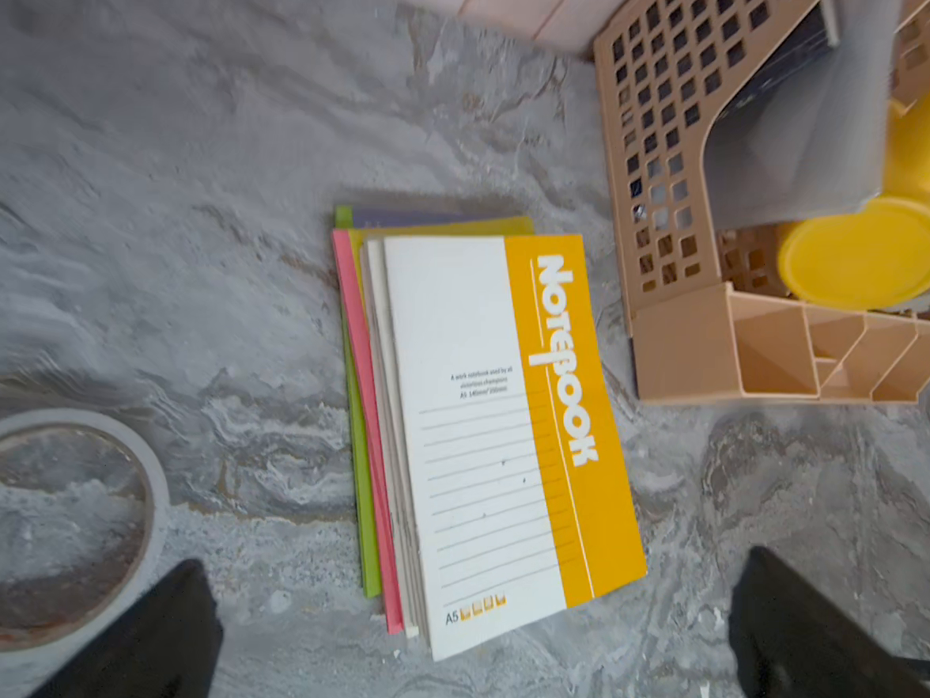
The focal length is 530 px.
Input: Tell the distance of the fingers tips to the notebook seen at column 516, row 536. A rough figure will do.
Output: 22 centimetres.
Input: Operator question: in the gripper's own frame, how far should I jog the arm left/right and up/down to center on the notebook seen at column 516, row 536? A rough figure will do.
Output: 2 centimetres right, then 17 centimetres down.
